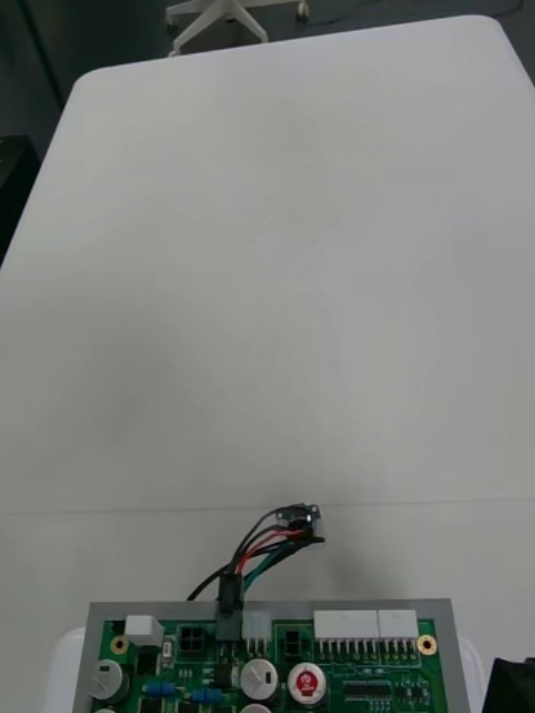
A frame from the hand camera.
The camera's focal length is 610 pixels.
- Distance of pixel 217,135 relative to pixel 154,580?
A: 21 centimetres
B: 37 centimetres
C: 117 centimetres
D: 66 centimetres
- D: 66 centimetres
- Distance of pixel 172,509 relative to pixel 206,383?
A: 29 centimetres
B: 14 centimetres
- B: 14 centimetres
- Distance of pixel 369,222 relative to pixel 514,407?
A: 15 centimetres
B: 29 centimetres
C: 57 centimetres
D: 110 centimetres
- B: 29 centimetres
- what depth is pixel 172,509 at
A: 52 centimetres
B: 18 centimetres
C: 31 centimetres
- A: 52 centimetres
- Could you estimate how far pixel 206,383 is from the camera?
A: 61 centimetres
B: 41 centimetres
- A: 61 centimetres
